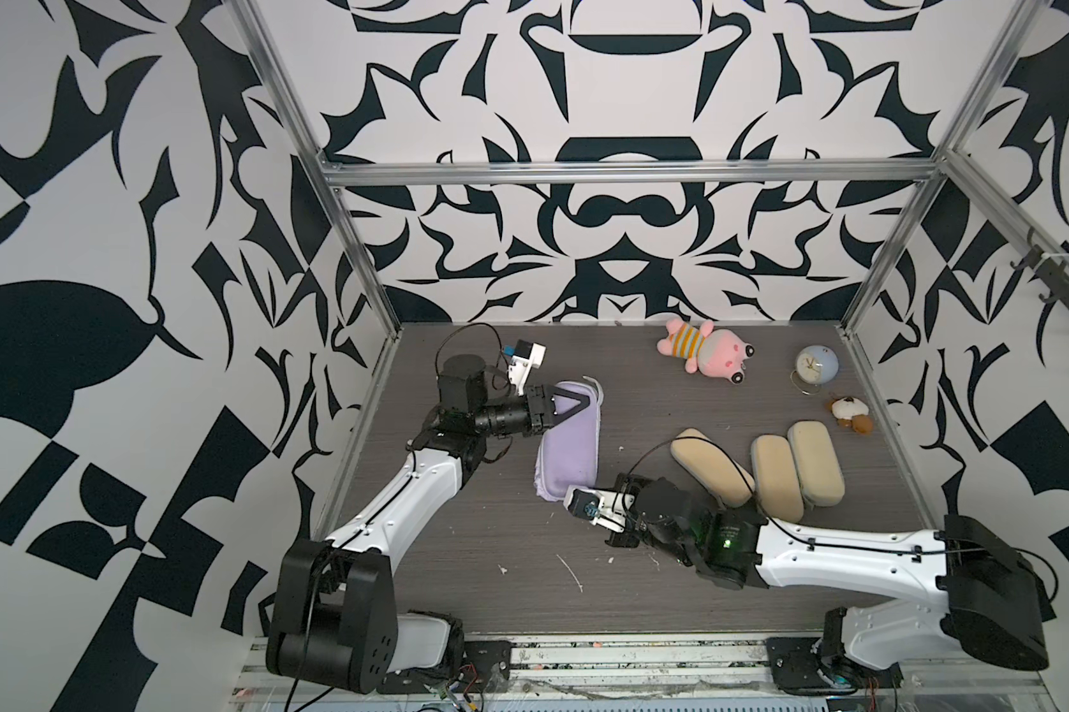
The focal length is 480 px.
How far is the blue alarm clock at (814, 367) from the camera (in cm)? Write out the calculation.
Edge pixels: (796, 385), (832, 349)
Actual span ≈ 10.9 cm
Span in pixels = sqrt((832 - 796)^2 + (385 - 349)^2) = 51 px
Depth = focal length * actual span / span in pixels = 480 * 10.9 / 51 = 102.6 cm
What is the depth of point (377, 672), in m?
0.444
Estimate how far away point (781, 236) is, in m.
1.086
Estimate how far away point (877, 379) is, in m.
1.180
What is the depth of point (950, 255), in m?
0.925
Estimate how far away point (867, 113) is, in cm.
87.9
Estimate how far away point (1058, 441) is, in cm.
69.9
